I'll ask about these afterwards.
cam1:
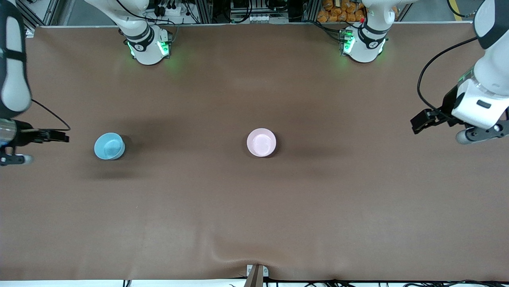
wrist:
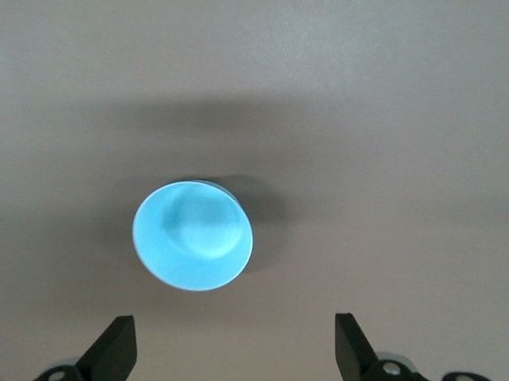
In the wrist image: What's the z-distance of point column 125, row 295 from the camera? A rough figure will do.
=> 42cm
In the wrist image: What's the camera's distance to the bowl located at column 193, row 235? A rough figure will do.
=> 38cm
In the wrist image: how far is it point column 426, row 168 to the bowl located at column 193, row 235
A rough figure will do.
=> 26cm
